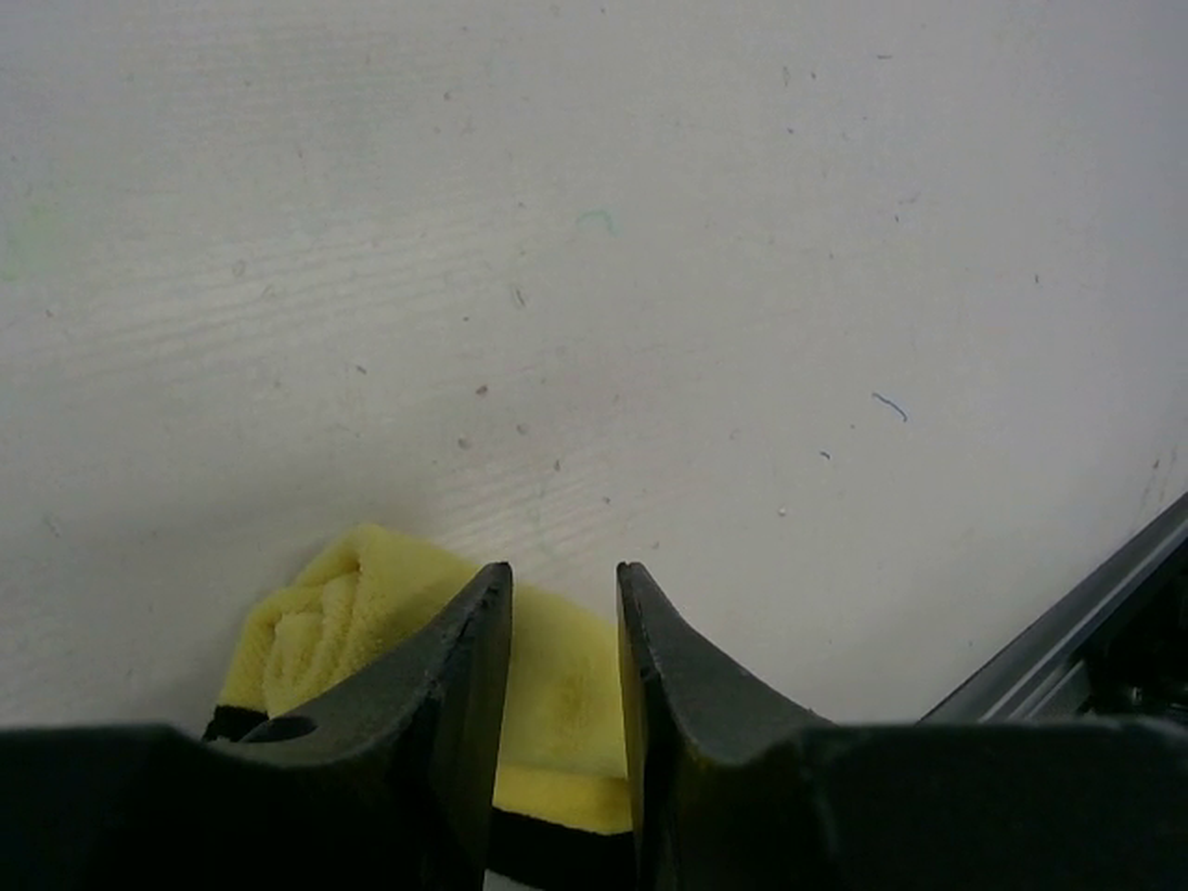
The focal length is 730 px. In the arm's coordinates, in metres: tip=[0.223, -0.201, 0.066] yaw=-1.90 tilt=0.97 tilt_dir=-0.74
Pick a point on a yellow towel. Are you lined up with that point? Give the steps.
Yellow towel: at (377, 583)
Where the gripper would land, going straight down: (464, 543)
Gap right in the picture ≈ -0.029 m
Gap up in the picture ≈ -0.006 m
Picture right, in the arm's axes = (cos(yaw), sin(yaw)) = (cos(-1.90), sin(-1.90)) = (-0.323, -0.946)
Picture up, in the arm's axes = (-sin(yaw), cos(yaw)) = (0.946, -0.323)
Move = gap right * picture right + gap up * picture up = -0.029 * (-0.323, -0.946) + (-0.006) * (0.946, -0.323) = (0.004, 0.029) m
Target = tip + move = (0.223, -0.201) + (0.004, 0.029) = (0.227, -0.172) m
Length of the move = sqrt(0.004^2 + 0.029^2) = 0.029 m
Lined up (within 0.02 m)? 0.029 >= 0.02, so no
